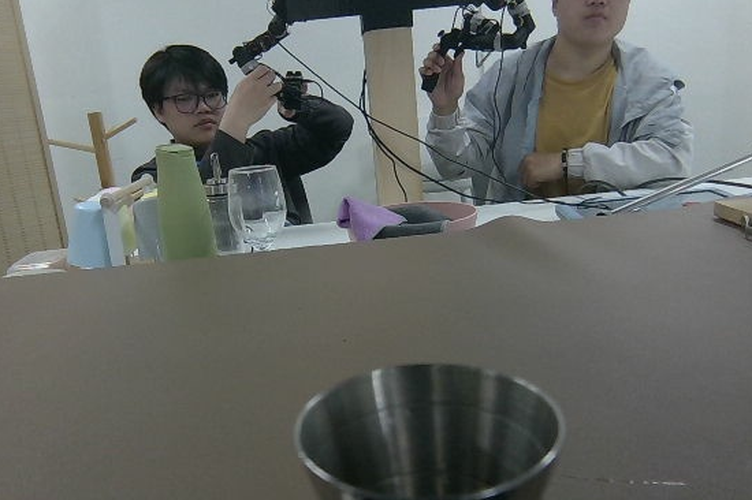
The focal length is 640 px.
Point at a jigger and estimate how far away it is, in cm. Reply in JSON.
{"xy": [428, 458], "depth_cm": 13.2}
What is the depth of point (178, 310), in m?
0.577
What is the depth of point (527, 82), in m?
1.606
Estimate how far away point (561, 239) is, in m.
0.684
